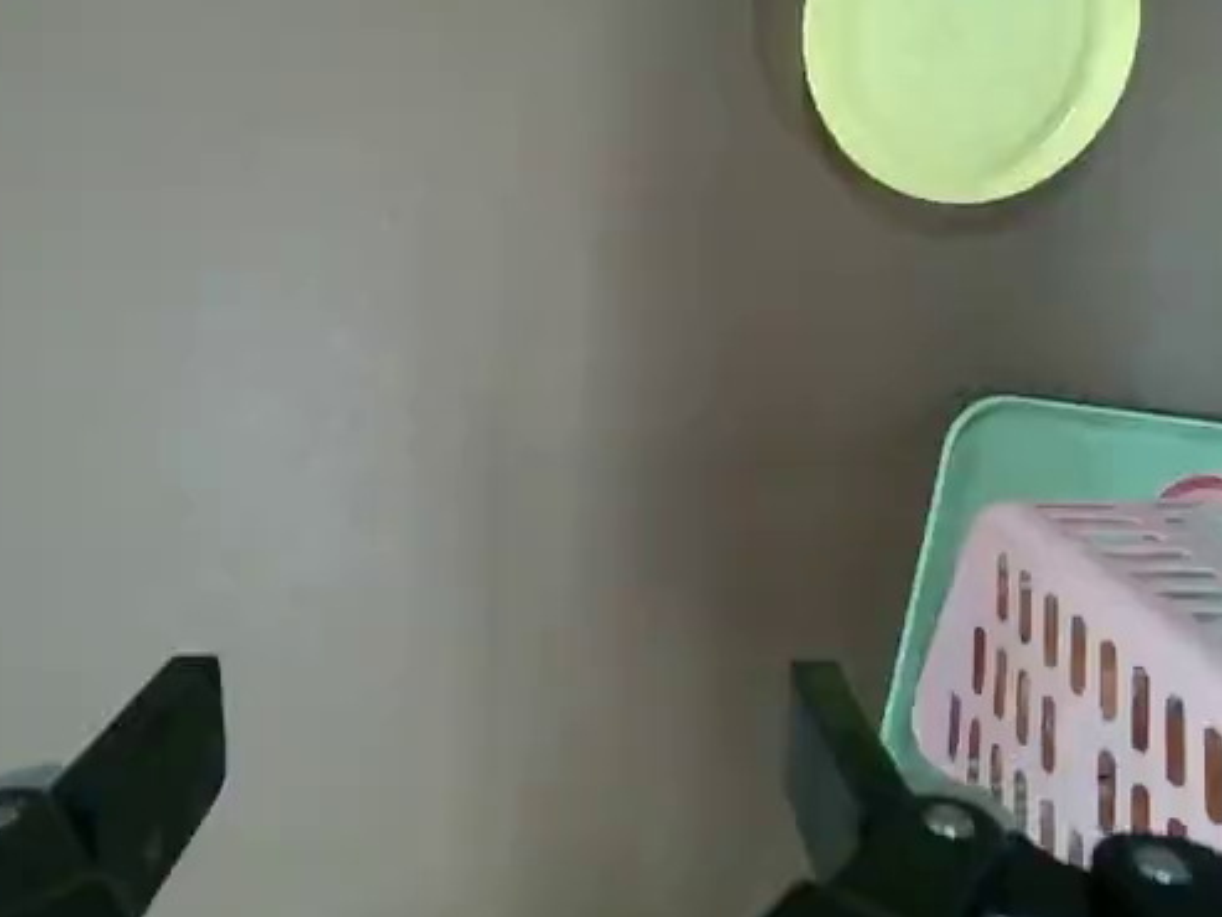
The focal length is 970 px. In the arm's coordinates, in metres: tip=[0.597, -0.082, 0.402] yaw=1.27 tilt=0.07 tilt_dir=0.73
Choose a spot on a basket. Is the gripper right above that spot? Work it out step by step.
Basket: at (1153, 675)
Where the gripper would land: (517, 338)
Error right in the picture: about 0.206 m
Error up in the picture: about -0.075 m
Picture right, in the arm's axes = (cos(yaw), sin(yaw)) = (cos(1.27), sin(1.27)) = (0.296, 0.955)
Picture up, in the arm's axes = (-sin(yaw), cos(yaw)) = (-0.955, 0.296)
Move = error right * picture right + error up * picture up = 0.206 * (0.296, 0.955) + (-0.075) * (-0.955, 0.296) = (0.133, 0.175) m
Goal = tip + move = (0.597, -0.082) + (0.133, 0.175) = (0.730, 0.093) m
Distance to move = sqrt(0.133^2 + 0.175^2) = 0.220 m
Lined up (within 0.02 m)? 0.220 >= 0.02, so no
